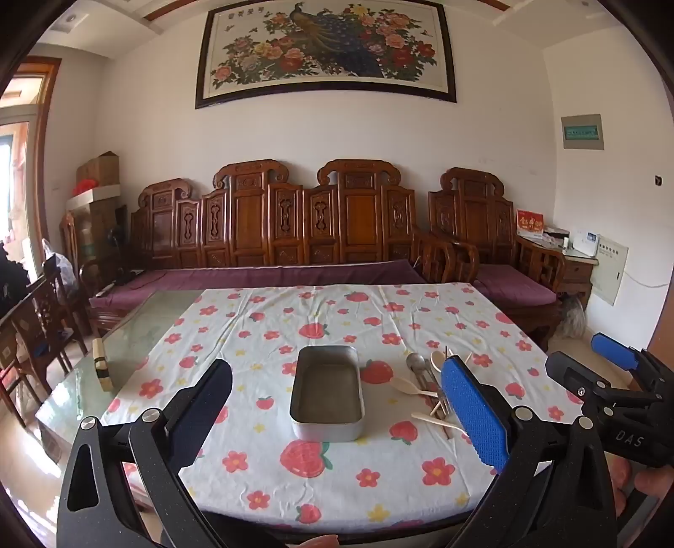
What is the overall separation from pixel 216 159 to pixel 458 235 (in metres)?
1.71

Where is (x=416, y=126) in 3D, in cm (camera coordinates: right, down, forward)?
(52.4, -105.2, 141.1)

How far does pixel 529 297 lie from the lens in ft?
3.48

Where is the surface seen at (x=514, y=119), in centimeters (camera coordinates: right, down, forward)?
(137.5, -129.0, 132.4)

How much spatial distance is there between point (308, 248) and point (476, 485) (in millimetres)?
1465

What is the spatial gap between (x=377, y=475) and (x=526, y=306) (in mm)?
1191

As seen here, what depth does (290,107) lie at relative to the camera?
1361 millimetres

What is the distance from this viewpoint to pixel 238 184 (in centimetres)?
150.0

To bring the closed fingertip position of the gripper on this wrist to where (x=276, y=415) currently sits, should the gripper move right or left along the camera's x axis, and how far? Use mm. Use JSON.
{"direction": "left", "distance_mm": 111}

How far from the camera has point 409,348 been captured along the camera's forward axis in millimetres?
616

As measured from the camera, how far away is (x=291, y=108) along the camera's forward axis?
1.36 meters

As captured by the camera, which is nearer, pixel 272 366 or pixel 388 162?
pixel 272 366

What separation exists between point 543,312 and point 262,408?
56.62 inches

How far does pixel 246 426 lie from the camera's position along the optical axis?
0.40 metres

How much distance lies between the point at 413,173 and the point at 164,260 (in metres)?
1.83

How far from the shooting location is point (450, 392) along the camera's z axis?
10.1 cm

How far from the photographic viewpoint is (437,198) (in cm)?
153.5

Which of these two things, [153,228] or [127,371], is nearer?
[127,371]

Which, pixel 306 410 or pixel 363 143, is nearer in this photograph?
pixel 306 410

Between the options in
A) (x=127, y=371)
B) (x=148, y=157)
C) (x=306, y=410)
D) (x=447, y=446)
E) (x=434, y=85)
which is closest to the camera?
(x=447, y=446)

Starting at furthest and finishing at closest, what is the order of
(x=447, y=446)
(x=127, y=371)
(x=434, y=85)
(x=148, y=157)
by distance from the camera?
1. (x=148, y=157)
2. (x=434, y=85)
3. (x=127, y=371)
4. (x=447, y=446)

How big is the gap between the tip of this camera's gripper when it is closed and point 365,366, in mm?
459

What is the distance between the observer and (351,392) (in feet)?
1.59

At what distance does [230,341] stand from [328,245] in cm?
103.9

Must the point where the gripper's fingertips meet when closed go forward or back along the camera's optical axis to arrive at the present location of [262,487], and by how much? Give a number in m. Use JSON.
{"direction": "forward", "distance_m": 0.157}

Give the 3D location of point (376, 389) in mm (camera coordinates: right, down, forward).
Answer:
(80, 207, 491)

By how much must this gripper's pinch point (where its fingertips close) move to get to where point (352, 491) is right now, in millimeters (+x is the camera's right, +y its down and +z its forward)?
(24, 261, 158)
